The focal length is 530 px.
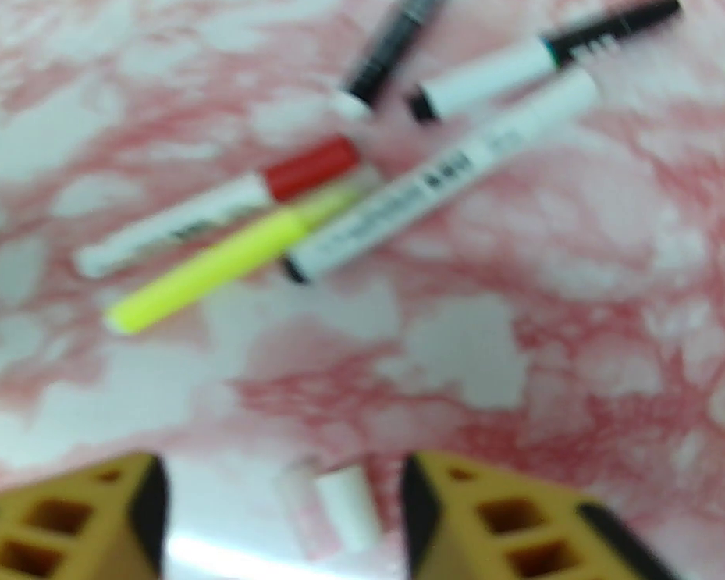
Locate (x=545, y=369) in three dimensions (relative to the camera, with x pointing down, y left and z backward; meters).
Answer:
(0.029, -0.066, -0.176)

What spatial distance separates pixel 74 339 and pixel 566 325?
0.220 metres

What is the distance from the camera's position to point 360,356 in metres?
0.193

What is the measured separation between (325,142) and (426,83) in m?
0.048

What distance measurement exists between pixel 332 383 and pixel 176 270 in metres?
0.079

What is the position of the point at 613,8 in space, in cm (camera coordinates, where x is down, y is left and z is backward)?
(-12.5, -12.5, -19.5)

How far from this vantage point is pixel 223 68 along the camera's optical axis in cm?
24.3

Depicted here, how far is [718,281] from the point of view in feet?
0.535

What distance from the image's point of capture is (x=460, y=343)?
0.186 meters

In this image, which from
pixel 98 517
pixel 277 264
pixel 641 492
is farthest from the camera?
pixel 277 264

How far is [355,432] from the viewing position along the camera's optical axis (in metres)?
0.188

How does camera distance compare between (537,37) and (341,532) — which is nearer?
(341,532)

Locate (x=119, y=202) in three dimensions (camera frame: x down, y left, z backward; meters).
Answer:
(-0.043, 0.122, -0.240)

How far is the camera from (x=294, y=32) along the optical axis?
0.774ft

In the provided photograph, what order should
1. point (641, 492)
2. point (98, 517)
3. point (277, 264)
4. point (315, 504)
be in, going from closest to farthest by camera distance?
point (98, 517) < point (641, 492) < point (315, 504) < point (277, 264)

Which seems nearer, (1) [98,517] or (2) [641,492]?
(1) [98,517]

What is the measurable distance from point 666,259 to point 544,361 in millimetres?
62

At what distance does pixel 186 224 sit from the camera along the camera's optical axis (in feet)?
0.688

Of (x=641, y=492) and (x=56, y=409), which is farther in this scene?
(x=56, y=409)

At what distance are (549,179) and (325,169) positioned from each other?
89 millimetres

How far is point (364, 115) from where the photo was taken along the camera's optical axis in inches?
8.22

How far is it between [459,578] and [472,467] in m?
0.025

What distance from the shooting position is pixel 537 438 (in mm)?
171
